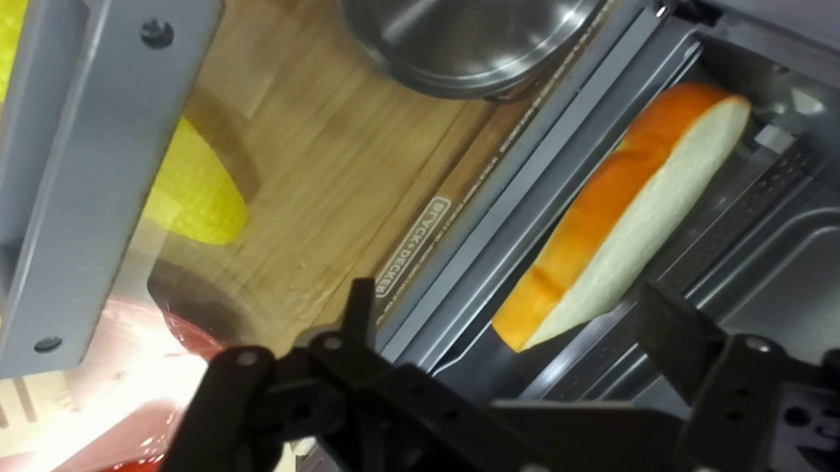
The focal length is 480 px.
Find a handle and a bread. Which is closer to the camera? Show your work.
Handle: at (109, 58), depth: about 10.0 cm
Bread: at (643, 189), depth: about 19.7 cm
Comparison: 10.0 < 19.7
Closer: handle
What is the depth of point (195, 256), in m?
0.261
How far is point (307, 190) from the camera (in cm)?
26.2
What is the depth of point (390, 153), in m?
0.267
